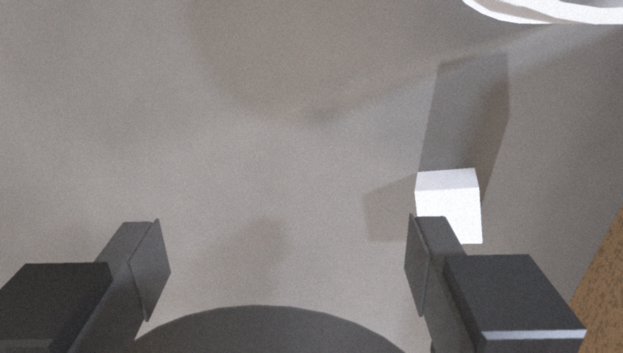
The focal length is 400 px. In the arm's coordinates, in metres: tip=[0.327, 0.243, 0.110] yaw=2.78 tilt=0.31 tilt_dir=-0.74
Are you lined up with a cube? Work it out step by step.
Cube: at (452, 201)
Going straight down, the gripper lands at: (341, 164)
Gap right in the image: about 0.054 m
Gap up in the image: about -0.003 m
Image right, in the arm's axes = (cos(yaw), sin(yaw)) = (cos(2.78), sin(2.78)) = (-0.935, 0.354)
Image up, in the arm's axes = (-sin(yaw), cos(yaw)) = (-0.354, -0.935)
Move = gap right * image right + gap up * image up = 0.054 * (-0.935, 0.354) + (-0.003) * (-0.354, -0.935) = (-0.049, 0.022) m
Target = tip + move = (0.327, 0.243) + (-0.049, 0.022) = (0.278, 0.265) m
Distance to move = sqrt((-0.049)^2 + 0.022^2) = 0.054 m
Lined up (within 0.02 m)? 0.054 >= 0.02, so no
